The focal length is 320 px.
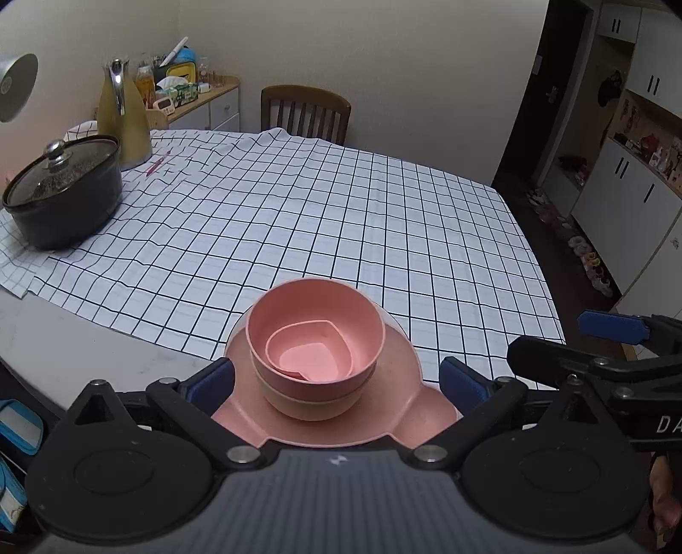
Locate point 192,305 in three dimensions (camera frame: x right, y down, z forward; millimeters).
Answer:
(-192, 29, 391)

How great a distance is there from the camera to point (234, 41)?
1.096m

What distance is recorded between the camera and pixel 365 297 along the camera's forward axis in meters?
0.282

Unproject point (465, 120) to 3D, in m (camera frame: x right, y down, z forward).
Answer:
(0.589, -0.750, 1.244)

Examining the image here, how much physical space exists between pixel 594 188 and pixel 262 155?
2560mm

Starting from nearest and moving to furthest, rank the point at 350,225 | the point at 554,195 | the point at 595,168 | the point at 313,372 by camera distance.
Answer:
the point at 313,372 < the point at 350,225 < the point at 595,168 < the point at 554,195

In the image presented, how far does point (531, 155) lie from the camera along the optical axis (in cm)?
267.2

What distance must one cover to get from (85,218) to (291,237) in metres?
0.376

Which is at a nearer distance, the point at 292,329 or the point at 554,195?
the point at 292,329

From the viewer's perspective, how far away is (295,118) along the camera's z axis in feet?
4.425

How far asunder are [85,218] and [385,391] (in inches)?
21.45

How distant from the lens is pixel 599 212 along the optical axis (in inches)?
71.63

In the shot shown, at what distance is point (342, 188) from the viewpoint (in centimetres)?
64.9

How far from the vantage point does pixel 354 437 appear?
267mm

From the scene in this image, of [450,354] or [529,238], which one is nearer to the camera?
[450,354]

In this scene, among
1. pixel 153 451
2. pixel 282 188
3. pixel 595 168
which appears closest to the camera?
pixel 153 451

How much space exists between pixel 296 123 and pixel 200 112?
0.496 metres

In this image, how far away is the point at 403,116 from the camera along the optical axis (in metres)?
1.290

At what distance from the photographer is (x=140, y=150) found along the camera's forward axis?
0.635m

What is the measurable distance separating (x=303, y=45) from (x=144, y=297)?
4.233ft

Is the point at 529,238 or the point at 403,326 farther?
the point at 529,238

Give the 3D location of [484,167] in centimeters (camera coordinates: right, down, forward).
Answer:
(72.9, -57.7, 138.8)

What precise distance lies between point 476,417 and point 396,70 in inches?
57.22
